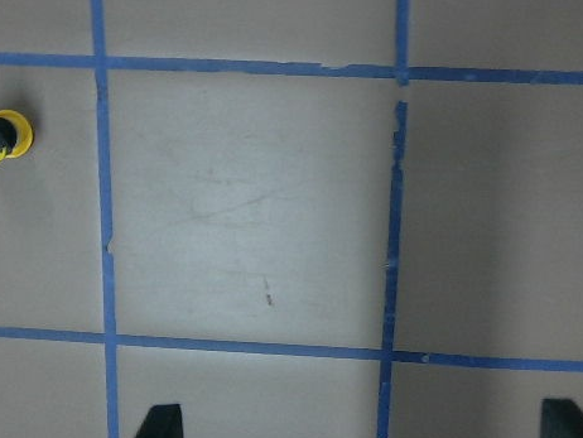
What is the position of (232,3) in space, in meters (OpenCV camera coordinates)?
(-0.045, -0.168, 0.452)

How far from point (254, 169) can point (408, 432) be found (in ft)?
0.88

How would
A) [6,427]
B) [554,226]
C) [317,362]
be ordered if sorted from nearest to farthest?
[554,226], [317,362], [6,427]

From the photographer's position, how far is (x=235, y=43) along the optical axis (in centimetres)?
45.8

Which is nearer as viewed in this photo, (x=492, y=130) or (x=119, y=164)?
(x=492, y=130)

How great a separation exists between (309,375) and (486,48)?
309 millimetres

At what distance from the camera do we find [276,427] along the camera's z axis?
53.0 cm

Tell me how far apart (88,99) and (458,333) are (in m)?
0.36

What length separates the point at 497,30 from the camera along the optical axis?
1.445ft

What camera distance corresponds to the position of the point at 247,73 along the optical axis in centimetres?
46.3

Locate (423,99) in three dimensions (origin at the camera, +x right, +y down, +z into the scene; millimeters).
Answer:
(104, -95, 456)

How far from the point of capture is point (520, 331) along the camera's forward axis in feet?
1.62

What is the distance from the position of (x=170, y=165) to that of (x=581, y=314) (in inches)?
14.33

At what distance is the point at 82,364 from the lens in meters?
0.53

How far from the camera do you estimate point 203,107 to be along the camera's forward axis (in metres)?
0.47

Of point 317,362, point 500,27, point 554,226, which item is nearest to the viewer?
point 500,27

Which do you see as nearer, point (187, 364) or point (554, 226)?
point (554, 226)

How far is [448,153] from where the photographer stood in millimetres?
464

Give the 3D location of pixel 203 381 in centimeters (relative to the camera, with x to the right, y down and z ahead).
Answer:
(-7.7, 14.4, 52.6)

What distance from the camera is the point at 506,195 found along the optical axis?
1.535 feet

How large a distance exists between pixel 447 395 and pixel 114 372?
0.29m

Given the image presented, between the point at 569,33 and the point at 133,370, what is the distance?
0.46 meters

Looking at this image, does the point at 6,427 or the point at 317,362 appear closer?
the point at 317,362
